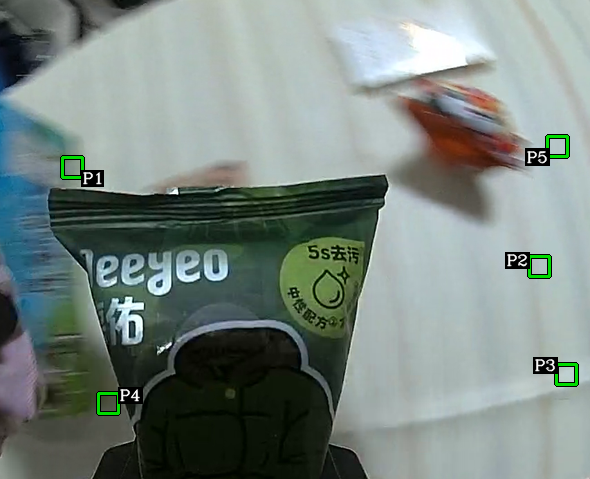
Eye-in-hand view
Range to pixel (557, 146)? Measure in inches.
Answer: roughly 9.4 inches
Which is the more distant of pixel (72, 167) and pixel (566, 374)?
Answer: pixel (72, 167)
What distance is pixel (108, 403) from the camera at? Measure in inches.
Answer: roughly 11.2 inches
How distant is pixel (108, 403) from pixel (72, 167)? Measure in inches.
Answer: roughly 8.0 inches
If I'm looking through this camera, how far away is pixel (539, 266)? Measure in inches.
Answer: roughly 9.1 inches
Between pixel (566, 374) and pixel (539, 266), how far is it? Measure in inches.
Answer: roughly 2.7 inches
